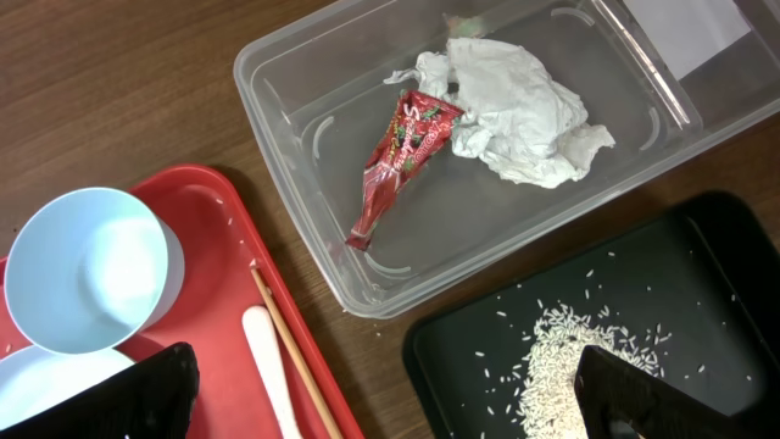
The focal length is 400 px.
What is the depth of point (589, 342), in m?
0.299
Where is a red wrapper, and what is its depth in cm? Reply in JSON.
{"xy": [396, 165], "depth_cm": 31.4}
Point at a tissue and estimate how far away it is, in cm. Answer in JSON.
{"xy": [518, 92], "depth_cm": 26.9}
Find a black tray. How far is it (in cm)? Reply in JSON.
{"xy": [719, 232], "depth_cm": 30.5}
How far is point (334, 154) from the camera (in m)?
0.334
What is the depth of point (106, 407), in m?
0.065
